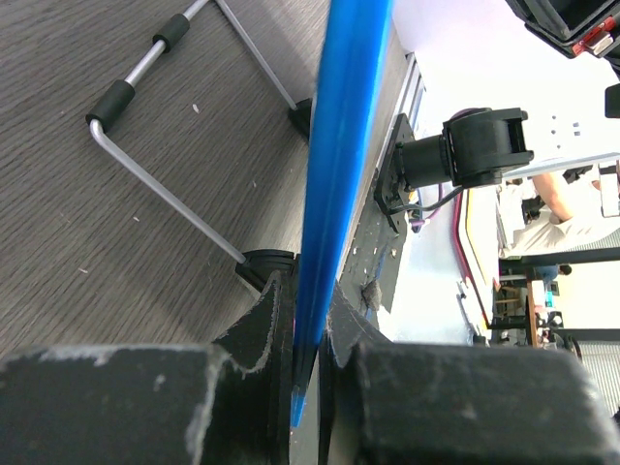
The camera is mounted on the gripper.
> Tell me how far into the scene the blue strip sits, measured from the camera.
approx. 1.6 inches
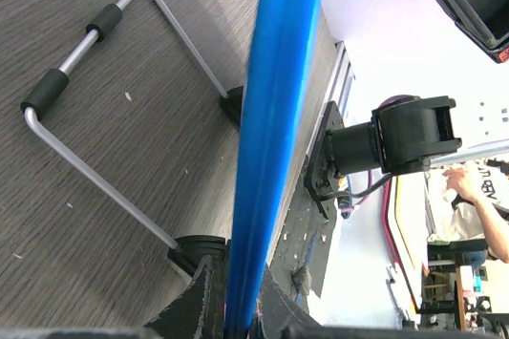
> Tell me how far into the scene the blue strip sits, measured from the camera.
approx. 1.7 inches
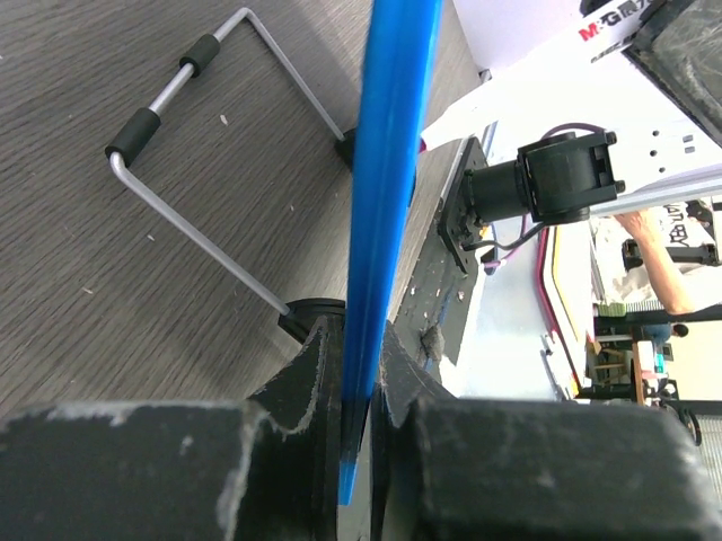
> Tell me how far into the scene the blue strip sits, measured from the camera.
approx. 1.5 inches
